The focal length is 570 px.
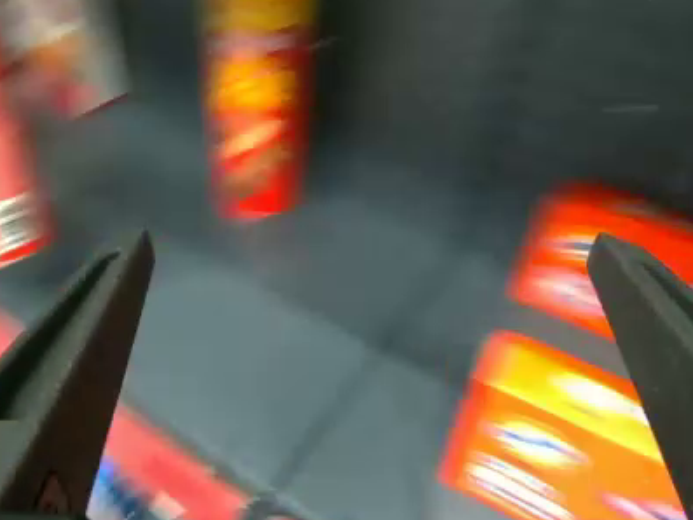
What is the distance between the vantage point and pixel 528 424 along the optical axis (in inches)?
10.76

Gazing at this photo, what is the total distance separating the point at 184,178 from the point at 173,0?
0.172m

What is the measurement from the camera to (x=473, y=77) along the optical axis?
431 millimetres

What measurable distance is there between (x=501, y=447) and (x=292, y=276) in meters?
0.218

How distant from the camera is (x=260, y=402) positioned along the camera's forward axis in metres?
0.363

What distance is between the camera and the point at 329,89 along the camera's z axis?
1.638 feet

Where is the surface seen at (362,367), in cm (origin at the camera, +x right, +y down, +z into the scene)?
(1.1, 7.4, 39.1)

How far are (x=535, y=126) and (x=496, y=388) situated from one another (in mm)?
234

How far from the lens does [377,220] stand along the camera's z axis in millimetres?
517

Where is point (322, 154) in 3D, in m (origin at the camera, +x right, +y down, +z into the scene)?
(-0.023, -0.100, 0.542)

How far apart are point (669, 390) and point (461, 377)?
0.302m

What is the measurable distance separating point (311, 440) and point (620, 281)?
0.266 meters

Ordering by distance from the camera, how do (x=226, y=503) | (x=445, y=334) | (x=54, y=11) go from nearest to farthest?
(x=226, y=503), (x=445, y=334), (x=54, y=11)

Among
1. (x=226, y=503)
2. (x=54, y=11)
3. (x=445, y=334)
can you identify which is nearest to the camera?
(x=226, y=503)

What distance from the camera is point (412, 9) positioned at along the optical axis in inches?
16.77

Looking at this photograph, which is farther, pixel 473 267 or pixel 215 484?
pixel 473 267

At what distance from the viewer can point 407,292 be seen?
0.450 m

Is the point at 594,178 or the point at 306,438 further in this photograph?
the point at 594,178

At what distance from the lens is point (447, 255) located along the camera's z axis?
0.488 m

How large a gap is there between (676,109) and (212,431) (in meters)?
0.361

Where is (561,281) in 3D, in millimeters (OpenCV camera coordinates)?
(156, 16, 417)

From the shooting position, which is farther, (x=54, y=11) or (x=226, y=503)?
(x=54, y=11)

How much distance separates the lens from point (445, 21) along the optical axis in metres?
0.418
